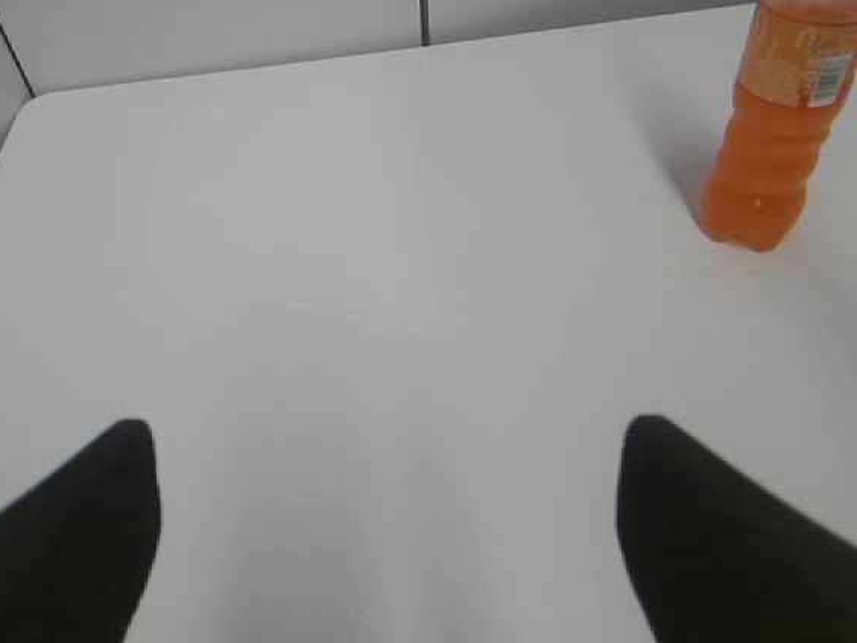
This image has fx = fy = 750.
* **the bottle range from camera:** 41.8 centimeters
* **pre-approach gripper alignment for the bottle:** Right by 23.0 centimeters and up by 1.2 centimeters
